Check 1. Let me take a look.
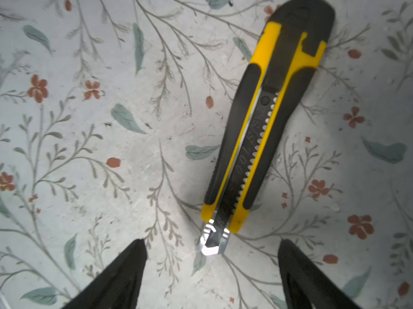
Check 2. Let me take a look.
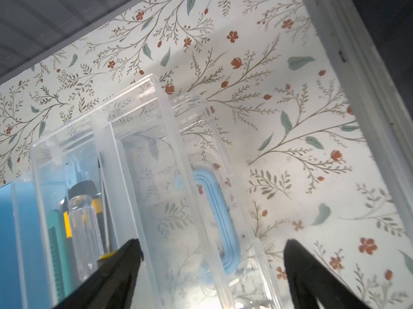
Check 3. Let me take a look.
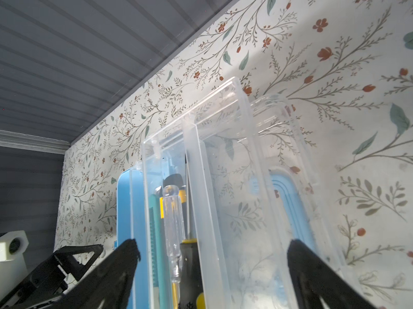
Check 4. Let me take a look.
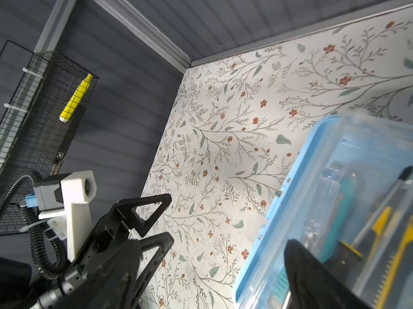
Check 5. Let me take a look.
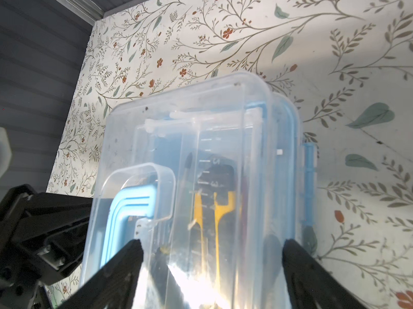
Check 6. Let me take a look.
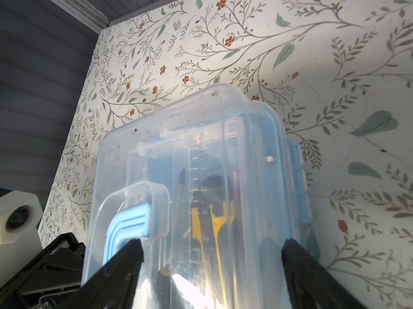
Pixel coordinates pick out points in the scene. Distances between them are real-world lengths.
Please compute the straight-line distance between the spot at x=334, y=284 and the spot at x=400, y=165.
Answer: 13.4 cm.
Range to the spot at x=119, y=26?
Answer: 49.3 cm.
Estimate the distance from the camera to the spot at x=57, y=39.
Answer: 54.0 cm.
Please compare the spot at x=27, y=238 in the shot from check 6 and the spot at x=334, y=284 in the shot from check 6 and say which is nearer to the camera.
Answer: The spot at x=334, y=284 in the shot from check 6.
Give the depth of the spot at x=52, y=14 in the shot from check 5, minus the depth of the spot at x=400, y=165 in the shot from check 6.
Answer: 38.9 cm.
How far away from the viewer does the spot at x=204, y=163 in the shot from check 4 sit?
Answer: 46.7 cm.
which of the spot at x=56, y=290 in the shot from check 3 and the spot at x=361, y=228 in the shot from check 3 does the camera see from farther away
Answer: The spot at x=56, y=290 in the shot from check 3.
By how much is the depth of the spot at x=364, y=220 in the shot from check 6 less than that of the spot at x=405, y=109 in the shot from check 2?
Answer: 7.6 cm.
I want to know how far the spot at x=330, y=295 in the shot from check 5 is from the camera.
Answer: 5.7 cm.
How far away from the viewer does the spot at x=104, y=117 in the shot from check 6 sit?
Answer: 44.6 cm.
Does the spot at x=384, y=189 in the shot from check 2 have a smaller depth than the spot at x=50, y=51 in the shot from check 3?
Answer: Yep.
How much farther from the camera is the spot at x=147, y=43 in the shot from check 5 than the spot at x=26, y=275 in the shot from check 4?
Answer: 17.0 cm.
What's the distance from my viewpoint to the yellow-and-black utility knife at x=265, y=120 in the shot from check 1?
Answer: 10.5 cm.
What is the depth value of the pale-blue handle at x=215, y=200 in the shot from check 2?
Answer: 23.1 cm.
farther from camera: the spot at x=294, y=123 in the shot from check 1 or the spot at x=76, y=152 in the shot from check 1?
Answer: The spot at x=76, y=152 in the shot from check 1.
